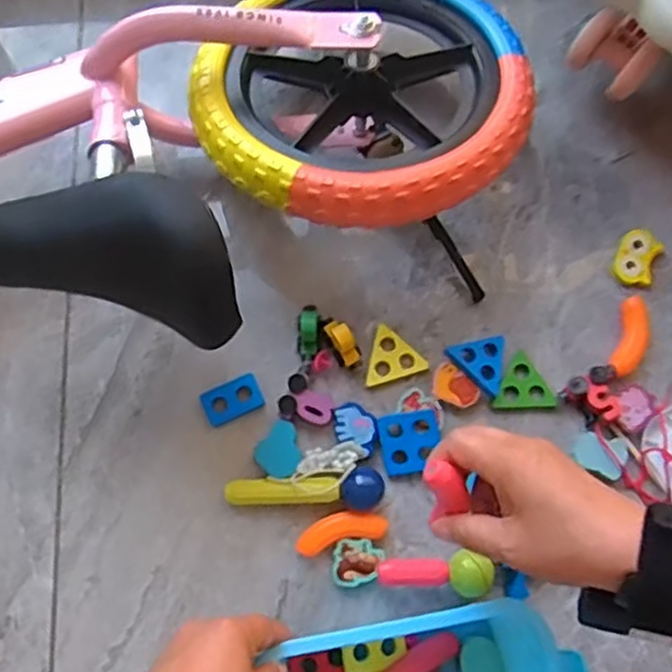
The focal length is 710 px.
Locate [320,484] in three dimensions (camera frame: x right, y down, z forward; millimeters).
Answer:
(-12, 111, 529)

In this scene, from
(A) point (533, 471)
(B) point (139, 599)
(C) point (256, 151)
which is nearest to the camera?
(A) point (533, 471)

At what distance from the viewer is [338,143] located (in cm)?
58.6

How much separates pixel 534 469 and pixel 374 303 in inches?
9.69

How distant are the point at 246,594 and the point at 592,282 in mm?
377

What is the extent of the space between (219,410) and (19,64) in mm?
372

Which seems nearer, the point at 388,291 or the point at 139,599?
the point at 139,599

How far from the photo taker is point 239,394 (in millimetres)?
568

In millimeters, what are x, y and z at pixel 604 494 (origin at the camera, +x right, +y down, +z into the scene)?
(138, 81, 363)

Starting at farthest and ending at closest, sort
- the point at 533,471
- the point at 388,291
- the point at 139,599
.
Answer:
the point at 388,291 > the point at 139,599 > the point at 533,471

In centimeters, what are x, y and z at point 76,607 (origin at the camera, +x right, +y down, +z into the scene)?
(-19.5, 20.5, 53.3)

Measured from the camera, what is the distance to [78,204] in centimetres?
43.0

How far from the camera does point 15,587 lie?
537 mm

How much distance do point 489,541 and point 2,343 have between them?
0.42 metres

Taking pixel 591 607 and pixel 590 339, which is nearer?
pixel 591 607

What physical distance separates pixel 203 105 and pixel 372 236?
6.91 inches

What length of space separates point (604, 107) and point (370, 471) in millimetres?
388

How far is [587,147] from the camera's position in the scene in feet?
2.05

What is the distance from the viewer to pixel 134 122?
0.48m

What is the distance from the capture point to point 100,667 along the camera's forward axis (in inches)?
20.62

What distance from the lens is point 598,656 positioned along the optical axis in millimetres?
534

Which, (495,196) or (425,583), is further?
(495,196)

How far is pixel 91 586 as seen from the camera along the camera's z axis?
1.760 feet
